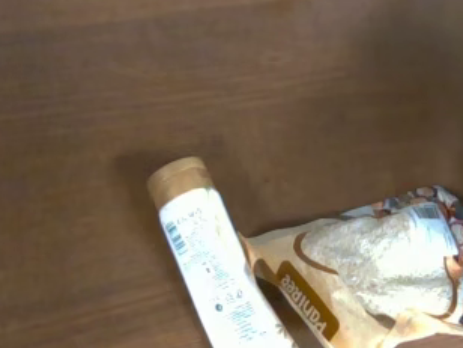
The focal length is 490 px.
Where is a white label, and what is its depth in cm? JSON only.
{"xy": [424, 213], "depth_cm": 40.5}
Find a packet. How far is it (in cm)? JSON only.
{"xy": [378, 271], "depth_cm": 38.5}
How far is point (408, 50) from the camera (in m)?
0.473
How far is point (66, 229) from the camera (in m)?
0.387
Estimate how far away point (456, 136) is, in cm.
45.8
